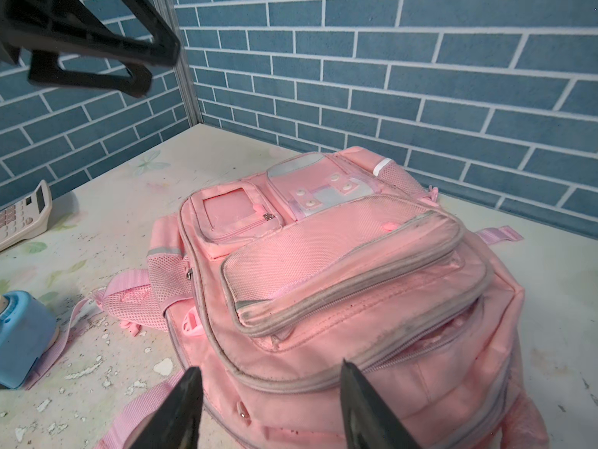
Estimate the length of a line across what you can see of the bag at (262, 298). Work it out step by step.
Real size ~ 45.1 cm
Edge pixels: (96, 298), (523, 298)
Apparent size = 523 - 96 = 427 px
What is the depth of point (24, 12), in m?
0.104
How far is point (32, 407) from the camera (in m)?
0.277
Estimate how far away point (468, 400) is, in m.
0.183
